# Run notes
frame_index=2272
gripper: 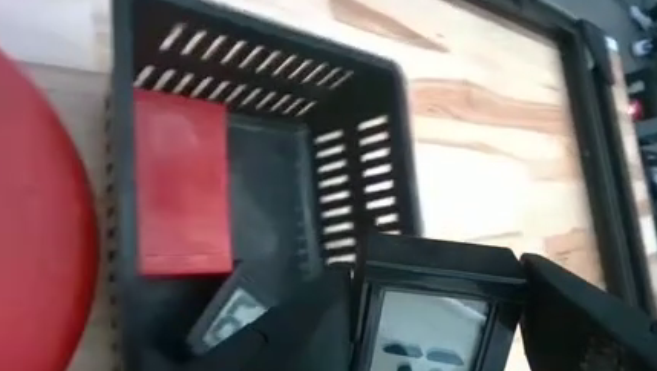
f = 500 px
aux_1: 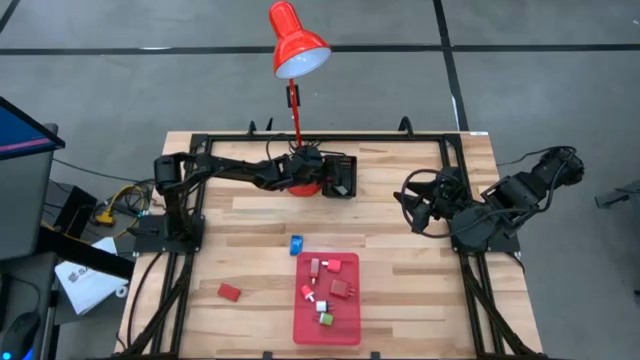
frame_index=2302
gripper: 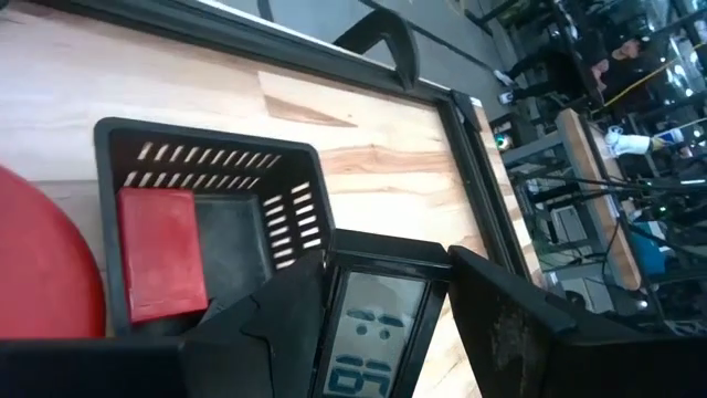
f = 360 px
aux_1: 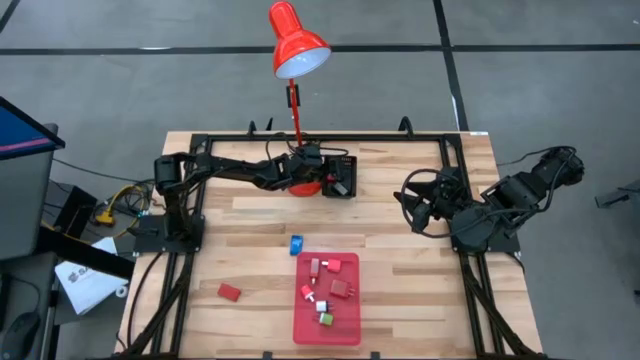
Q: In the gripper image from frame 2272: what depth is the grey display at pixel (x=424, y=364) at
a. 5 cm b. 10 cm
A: b. 10 cm
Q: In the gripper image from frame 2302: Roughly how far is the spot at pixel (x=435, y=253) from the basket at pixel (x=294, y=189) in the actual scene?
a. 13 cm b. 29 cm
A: a. 13 cm
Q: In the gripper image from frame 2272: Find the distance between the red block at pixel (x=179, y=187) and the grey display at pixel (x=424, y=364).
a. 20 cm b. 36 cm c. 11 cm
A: c. 11 cm
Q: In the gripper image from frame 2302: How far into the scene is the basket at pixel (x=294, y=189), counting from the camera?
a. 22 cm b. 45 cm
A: a. 22 cm
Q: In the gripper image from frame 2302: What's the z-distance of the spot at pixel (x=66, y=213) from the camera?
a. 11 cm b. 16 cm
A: b. 16 cm
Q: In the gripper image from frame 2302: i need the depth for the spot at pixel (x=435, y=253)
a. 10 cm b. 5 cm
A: a. 10 cm
